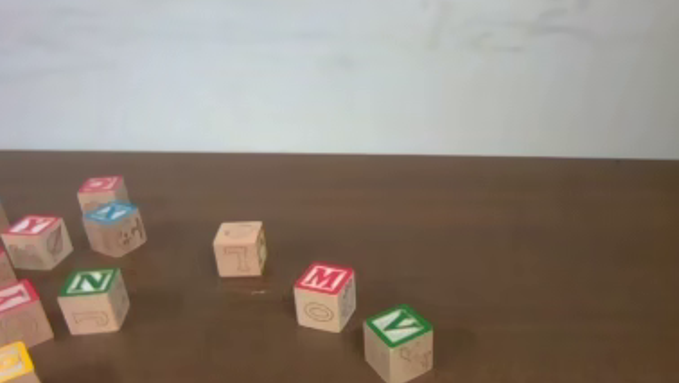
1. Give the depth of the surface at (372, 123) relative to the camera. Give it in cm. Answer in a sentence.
The distance between the lens and the surface at (372, 123) is 61.7 cm.
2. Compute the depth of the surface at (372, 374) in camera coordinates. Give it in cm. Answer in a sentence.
The camera is separated from the surface at (372, 374) by 33.8 cm.
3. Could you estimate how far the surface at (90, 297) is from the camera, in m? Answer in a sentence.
The surface at (90, 297) appears at a camera distance of 0.382 m.
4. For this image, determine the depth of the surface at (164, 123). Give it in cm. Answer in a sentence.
Looking through the camera, the surface at (164, 123) is about 65.2 cm away.
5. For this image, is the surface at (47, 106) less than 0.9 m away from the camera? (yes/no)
yes
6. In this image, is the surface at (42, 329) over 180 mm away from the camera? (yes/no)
yes
